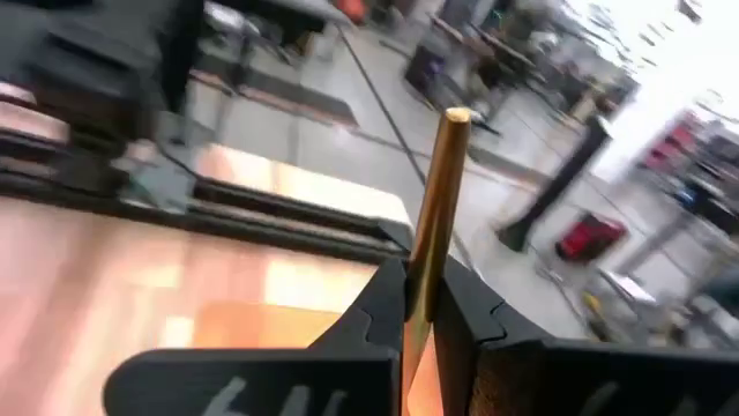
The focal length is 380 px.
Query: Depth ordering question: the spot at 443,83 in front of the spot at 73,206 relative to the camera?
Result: no
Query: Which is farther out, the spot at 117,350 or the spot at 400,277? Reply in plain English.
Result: Ranking the spot at 117,350 and the spot at 400,277 by depth, the farther comes out as the spot at 117,350.
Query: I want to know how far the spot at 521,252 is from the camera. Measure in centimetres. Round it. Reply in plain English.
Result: From where the picture was taken, the spot at 521,252 is about 273 centimetres away.
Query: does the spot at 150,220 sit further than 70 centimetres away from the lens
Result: no
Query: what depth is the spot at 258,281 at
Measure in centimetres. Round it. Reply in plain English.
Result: The range from the camera to the spot at 258,281 is 39 centimetres.
